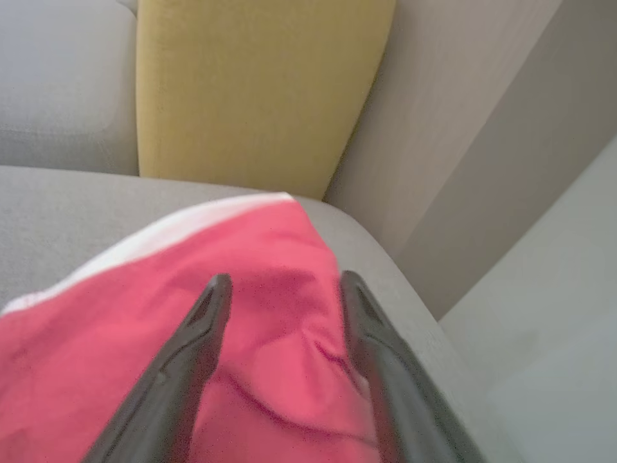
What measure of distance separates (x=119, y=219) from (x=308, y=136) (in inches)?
11.35

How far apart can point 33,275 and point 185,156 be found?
0.273m

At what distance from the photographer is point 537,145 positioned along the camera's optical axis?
39.6cm

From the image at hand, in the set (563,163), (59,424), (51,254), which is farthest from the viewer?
(563,163)

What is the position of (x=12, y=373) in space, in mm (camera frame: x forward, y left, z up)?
(113, 122, -58)

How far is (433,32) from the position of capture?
0.403 metres

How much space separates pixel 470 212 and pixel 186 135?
0.388 meters

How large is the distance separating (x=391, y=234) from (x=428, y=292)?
0.162m

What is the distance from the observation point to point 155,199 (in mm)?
312

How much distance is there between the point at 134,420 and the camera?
0.055m

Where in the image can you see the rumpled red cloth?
(125, 308)

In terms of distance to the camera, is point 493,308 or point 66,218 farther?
point 493,308

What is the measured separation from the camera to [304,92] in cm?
42.5

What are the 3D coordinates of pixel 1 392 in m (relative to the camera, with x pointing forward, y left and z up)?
(0.110, 0.125, -0.065)

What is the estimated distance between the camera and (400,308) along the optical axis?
31.3cm

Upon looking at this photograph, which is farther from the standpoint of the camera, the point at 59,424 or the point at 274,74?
the point at 274,74

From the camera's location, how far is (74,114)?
1.472 feet

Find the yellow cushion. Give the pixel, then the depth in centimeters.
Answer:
(254, 90), 40.1 centimeters

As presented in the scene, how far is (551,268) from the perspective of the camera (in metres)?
0.484
